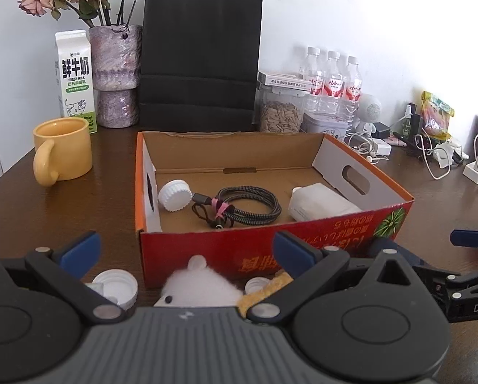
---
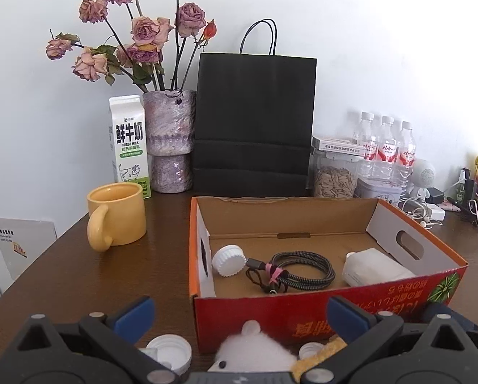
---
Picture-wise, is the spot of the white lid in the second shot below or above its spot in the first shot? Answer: below
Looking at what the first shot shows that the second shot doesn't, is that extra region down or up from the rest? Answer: down
